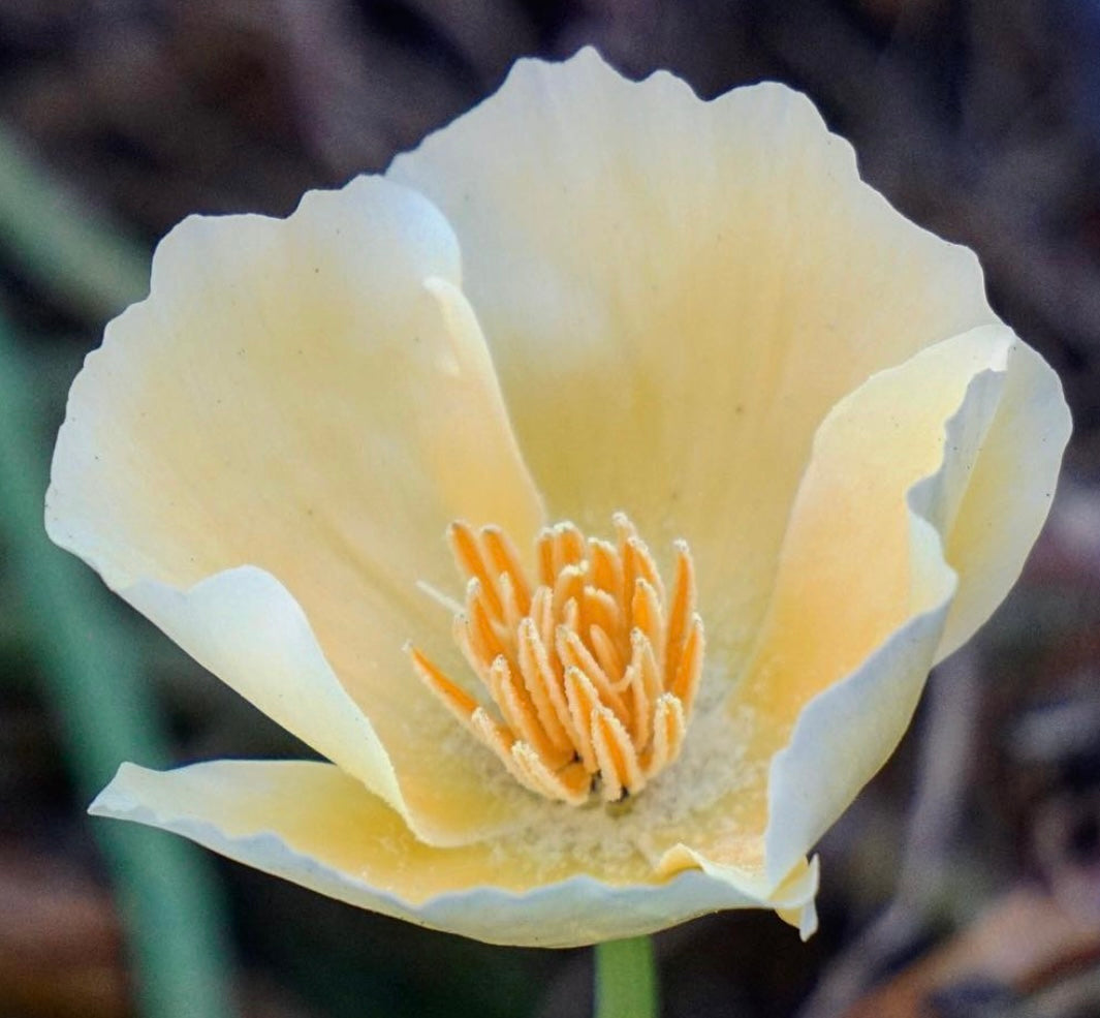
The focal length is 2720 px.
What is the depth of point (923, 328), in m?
0.123
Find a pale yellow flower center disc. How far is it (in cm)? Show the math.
Position in the image: (574, 658)
Edge pixels: (497, 528), (638, 791)
Apparent size = sqrt((638 - 497)^2 + (791 - 528)^2) = 298 px
True size: about 1.4 cm
Distance from the camera = focal length * true size / apparent size = 2720 * 1.4 / 298 = 12.8 cm
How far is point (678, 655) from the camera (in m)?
0.128
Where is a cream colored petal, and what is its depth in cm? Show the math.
Position in the image: (427, 876)
Edge pixels: (102, 794), (807, 931)
Apparent size = sqrt((807 - 102)^2 + (931 - 794)^2) = 718 px
True size: about 3.0 cm
Distance from the camera = focal length * true size / apparent size = 2720 * 3.0 / 718 = 11.4 cm
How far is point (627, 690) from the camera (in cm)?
12.5
